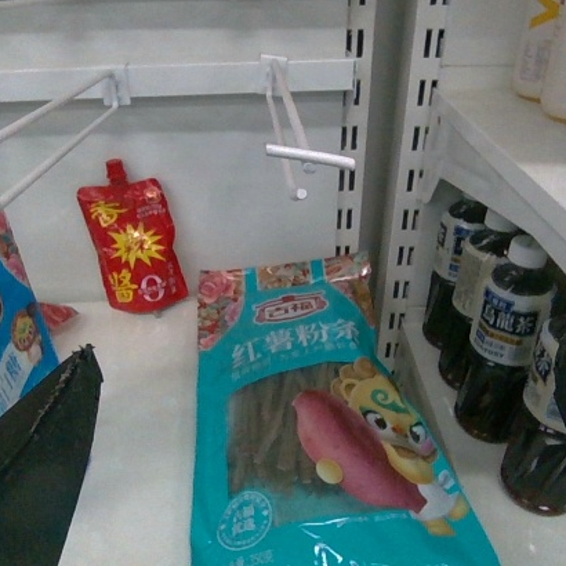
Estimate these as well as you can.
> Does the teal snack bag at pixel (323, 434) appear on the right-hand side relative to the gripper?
Yes.
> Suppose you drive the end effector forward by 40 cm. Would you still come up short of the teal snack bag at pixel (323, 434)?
No.
